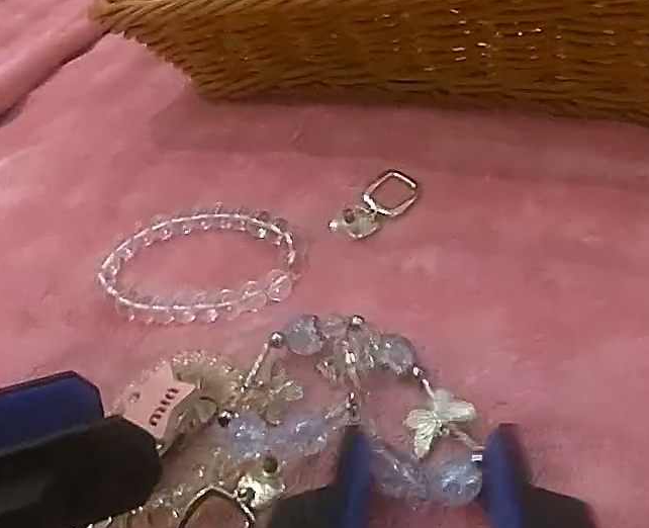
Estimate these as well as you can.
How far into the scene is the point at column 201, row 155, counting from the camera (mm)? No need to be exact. I'd estimate 232mm.
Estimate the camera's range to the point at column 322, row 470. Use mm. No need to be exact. That's 127mm.
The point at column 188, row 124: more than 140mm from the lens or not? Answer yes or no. Yes.
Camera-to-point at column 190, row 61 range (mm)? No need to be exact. That's 242mm.
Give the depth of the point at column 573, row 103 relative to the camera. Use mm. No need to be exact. About 187mm from the camera.
